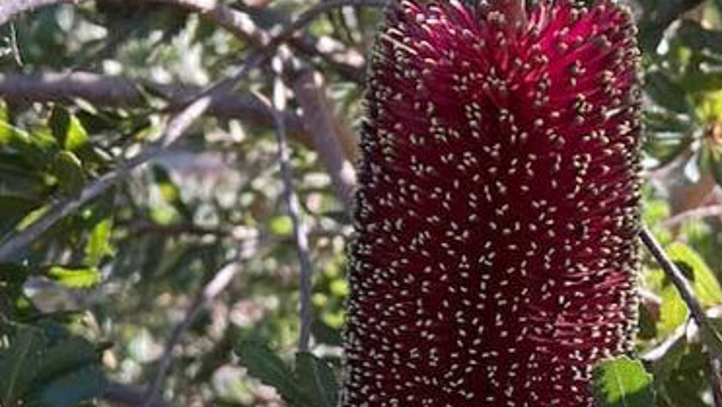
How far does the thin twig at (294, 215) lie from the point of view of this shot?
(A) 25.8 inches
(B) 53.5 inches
(A)
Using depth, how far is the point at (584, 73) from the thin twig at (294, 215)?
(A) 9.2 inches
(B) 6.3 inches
(B)
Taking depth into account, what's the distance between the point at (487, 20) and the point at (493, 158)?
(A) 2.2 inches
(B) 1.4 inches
(B)
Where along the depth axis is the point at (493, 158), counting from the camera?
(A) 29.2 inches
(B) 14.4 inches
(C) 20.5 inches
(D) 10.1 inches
(C)
